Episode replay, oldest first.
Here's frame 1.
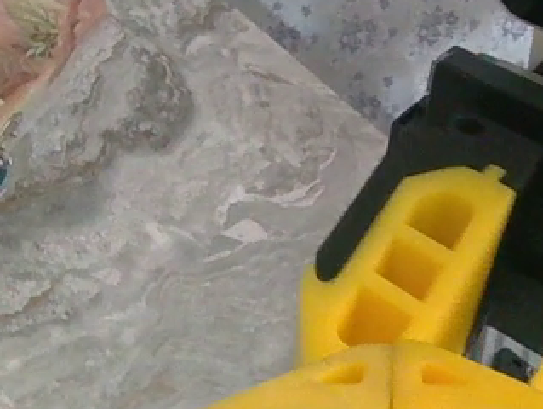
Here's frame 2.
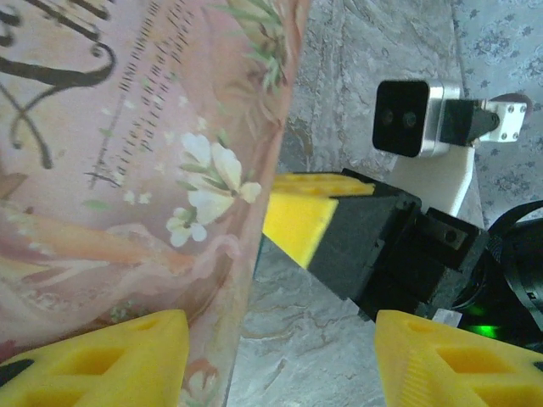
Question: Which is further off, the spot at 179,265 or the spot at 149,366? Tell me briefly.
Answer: Probably the spot at 179,265.

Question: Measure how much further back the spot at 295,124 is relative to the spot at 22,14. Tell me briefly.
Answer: Around 190 mm deeper.

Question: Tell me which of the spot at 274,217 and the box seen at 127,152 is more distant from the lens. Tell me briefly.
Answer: The spot at 274,217, by depth.

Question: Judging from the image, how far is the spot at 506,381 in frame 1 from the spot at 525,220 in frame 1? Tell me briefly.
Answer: Looks like 75 mm.

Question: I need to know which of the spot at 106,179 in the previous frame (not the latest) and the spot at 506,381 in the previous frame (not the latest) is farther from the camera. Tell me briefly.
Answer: The spot at 106,179 in the previous frame (not the latest) is the more distant one.

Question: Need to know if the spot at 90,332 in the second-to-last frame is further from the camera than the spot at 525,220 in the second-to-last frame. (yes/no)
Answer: Yes.

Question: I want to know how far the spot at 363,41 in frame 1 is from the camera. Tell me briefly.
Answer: Roughly 695 mm.

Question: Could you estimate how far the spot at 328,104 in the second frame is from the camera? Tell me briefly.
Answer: The spot at 328,104 in the second frame sits about 289 mm away.

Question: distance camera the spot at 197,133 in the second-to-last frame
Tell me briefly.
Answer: The camera is 524 mm from the spot at 197,133 in the second-to-last frame.

